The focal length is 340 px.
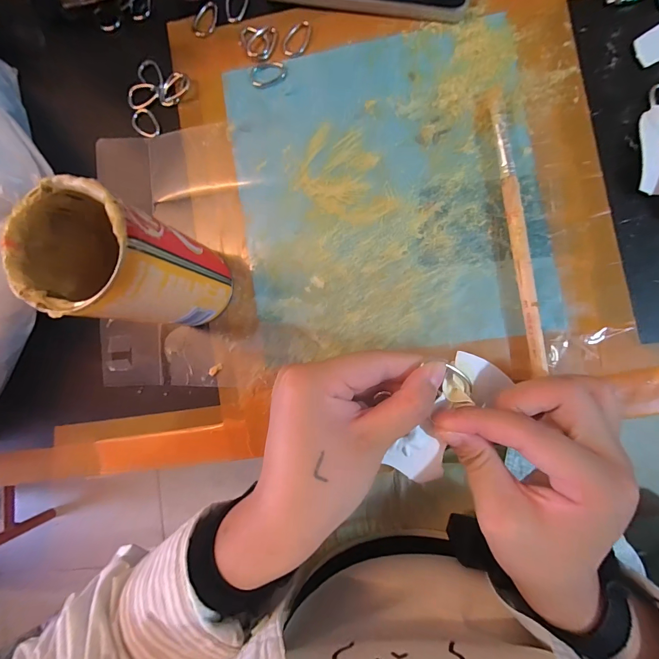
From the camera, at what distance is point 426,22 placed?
261 millimetres

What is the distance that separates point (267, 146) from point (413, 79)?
0.121m

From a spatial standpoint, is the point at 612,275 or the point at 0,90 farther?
the point at 0,90

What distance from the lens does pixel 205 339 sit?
27.0 cm

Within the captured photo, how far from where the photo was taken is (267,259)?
267mm

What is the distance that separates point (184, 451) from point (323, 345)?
15.7 centimetres

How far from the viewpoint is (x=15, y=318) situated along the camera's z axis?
25.5 cm

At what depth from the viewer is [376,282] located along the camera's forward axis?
257 millimetres

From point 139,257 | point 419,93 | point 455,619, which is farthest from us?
point 419,93

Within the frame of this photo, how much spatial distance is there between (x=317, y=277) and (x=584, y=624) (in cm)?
25.5

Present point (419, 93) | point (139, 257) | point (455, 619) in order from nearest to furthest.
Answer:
point (139, 257) < point (455, 619) < point (419, 93)

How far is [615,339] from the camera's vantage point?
23.9 cm

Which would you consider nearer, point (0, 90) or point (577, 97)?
point (577, 97)

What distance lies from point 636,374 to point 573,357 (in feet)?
0.140

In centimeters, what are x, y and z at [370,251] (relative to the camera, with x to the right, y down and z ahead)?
(3.1, -5.8, 25.7)

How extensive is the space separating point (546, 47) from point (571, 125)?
0.062 metres

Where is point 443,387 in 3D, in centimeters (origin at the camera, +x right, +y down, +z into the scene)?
(6.3, 3.2, 19.0)

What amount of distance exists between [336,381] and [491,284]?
6.01 inches

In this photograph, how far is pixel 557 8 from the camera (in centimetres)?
24.9

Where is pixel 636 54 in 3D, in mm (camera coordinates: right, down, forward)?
(216, -193, 241)

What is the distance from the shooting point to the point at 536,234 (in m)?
0.243

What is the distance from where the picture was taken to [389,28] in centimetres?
26.5

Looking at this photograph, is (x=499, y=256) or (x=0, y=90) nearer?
(x=499, y=256)
